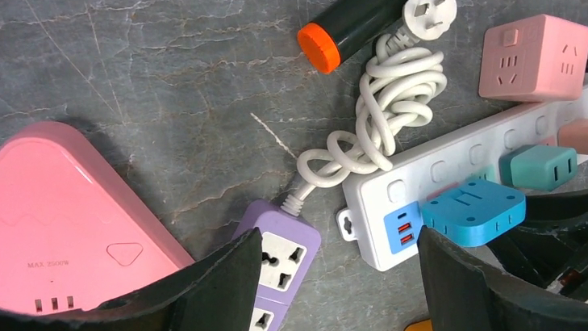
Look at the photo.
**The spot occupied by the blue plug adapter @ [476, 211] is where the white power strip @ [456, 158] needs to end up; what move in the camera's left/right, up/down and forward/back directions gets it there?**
right 0.0 centimeters / down 4.1 centimeters / back 4.1 centimeters

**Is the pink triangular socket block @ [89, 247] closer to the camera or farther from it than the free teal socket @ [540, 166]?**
closer

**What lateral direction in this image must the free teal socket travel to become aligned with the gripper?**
left

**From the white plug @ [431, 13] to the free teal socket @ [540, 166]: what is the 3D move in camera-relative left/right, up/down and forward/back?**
right 9.8 centimeters / down 9.7 centimeters / forward 4.7 centimeters

